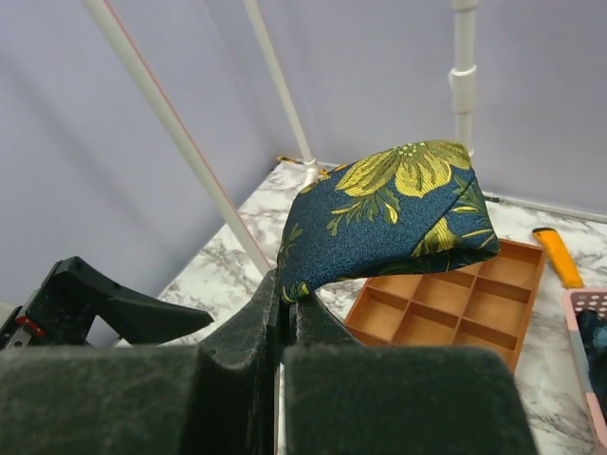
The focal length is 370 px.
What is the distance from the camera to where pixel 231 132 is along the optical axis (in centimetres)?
99.9

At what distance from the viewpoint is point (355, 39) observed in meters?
0.716

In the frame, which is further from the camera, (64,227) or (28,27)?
(64,227)

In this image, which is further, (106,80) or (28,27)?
(106,80)

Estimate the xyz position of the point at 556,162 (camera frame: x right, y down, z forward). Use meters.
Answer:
(0.453, -0.123, 0.666)

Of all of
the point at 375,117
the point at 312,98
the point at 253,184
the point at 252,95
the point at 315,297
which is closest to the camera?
the point at 315,297

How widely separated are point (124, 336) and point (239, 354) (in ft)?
0.925

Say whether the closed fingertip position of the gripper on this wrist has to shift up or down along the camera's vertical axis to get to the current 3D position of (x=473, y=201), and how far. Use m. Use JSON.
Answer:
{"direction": "up", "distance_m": 0.028}

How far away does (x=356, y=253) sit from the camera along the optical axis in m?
0.107

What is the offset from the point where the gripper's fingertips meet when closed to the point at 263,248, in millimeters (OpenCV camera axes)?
(-98, 25, 742)

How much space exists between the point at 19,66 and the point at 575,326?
0.936 metres

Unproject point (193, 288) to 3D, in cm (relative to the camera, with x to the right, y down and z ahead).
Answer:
(-26.5, 13.8, 87.6)

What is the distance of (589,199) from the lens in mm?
677

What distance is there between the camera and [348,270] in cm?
10.7

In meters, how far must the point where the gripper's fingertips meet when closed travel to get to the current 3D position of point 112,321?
0.219

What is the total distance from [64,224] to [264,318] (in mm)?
791

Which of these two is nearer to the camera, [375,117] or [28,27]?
[28,27]

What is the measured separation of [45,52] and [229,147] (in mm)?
452

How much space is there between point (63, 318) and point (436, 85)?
2.246ft

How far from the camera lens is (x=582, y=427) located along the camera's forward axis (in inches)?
19.04

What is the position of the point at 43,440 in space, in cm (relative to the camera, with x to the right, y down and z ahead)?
(-2.0, 1.6, 2.9)

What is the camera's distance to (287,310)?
0.326 ft

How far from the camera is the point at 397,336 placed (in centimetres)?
61.3

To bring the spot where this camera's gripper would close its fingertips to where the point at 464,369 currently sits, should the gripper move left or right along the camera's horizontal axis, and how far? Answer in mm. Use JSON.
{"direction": "right", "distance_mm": 19}

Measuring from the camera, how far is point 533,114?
0.629 m

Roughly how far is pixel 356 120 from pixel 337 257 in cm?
81.4

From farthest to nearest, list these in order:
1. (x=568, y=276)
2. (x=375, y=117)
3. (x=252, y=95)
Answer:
(x=252, y=95), (x=375, y=117), (x=568, y=276)
